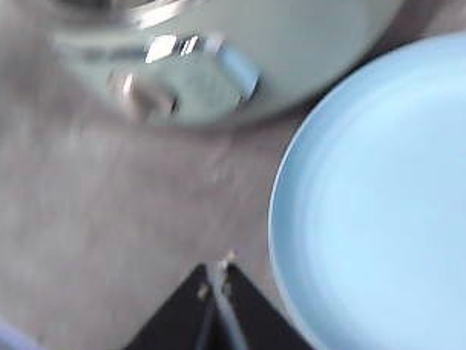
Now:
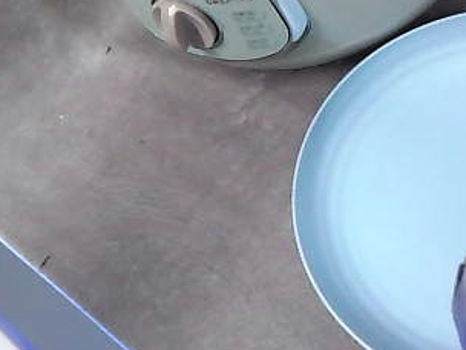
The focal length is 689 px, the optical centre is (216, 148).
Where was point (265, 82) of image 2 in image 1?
[233, 140]
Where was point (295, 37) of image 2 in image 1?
[247, 92]
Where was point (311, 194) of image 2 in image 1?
[287, 238]
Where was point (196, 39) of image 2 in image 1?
[155, 108]
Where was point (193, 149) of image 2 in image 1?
[172, 213]
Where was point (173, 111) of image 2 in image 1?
[149, 179]
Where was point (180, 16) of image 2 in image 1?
[135, 88]
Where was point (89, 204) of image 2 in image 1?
[78, 282]
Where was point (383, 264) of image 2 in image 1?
[365, 297]
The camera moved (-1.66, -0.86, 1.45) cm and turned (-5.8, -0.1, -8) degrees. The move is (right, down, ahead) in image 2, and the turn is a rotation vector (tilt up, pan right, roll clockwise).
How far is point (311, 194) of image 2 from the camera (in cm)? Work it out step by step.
Same point in image 1: (287, 238)
Lens distortion: small
Without the rotation = (287, 238) rotated by (5.8, 0.1, 8) degrees = (279, 177)
Shift in x = 279 - 311 = -32 px
Pixels from centre = 279 - 216 = 63 px
Depth = (focal length · move right - pixels from centre · move ahead) / shift = (689 · (-1.66) - 63 · 1.45) / (-32) = (-1143.74 - 91.35) / (-32) = -1235.09 / (-32) = 38.6 cm
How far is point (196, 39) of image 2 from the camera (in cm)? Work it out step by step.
Same point in image 1: (155, 108)
Lens distortion: small
Without the rotation = (155, 108) rotated by (5.8, 0.1, 8) degrees = (167, 29)
Shift in x = 167 - 196 = -29 px
Pixels from centre = 167 - 216 = -49 px
Depth = (focal length · move right - pixels from centre · move ahead) / shift = (689 · (-1.66) - (-49) · 1.45) / (-29) = (-1143.74 - (-71.05)) / (-29) = -1072.69 / (-29) = 37.0 cm
